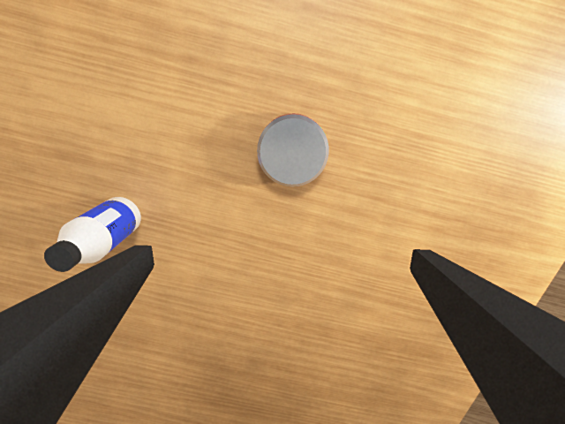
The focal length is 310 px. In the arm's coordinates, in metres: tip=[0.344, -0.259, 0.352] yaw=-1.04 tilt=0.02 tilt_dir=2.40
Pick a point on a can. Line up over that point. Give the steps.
Can: at (292, 149)
Going straight down, the gripper lands at: (288, 149)
Error right in the picture ~ 0.006 m
Error up in the picture ~ 0.000 m
Picture right, in the arm's axes = (cos(yaw), sin(yaw)) = (cos(-1.04), sin(-1.04)) = (0.506, -0.862)
Picture up, in the arm's axes = (-sin(yaw), cos(yaw)) = (0.862, 0.506)
Move = error right * picture right + error up * picture up = 0.006 * (0.506, -0.862) + 0.000 * (0.862, 0.506) = (0.003, -0.005) m
Goal = tip + move = (0.344, -0.259) + (0.003, -0.005) = (0.347, -0.264) m
Distance to move = sqrt(0.003**2 + (-0.005)**2) = 0.006 m
Lined up already (within 0.02 m)? 0.006 < 0.02, so yes
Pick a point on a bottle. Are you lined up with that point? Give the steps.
Bottle: at (93, 234)
Going straight down, the gripper lands at: (288, 149)
Error right in the picture ~ -0.213 m
Error up in the picture ~ -0.086 m
Picture right, in the arm's axes = (cos(yaw), sin(yaw)) = (cos(-1.04), sin(-1.04)) = (0.506, -0.862)
Picture up, in the arm's axes = (-sin(yaw), cos(yaw)) = (0.862, 0.506)
Move = error right * picture right + error up * picture up = -0.213 * (0.506, -0.862) + (-0.086) * (0.862, 0.506) = (-0.182, 0.140) m
Goal = tip + move = (0.344, -0.259) + (-0.182, 0.140) = (0.162, -0.119) m
Distance to move = sqrt((-0.182)**2 + 0.140**2) = 0.230 m
Lined up (within 0.02 m)? 0.230 >= 0.02, so no
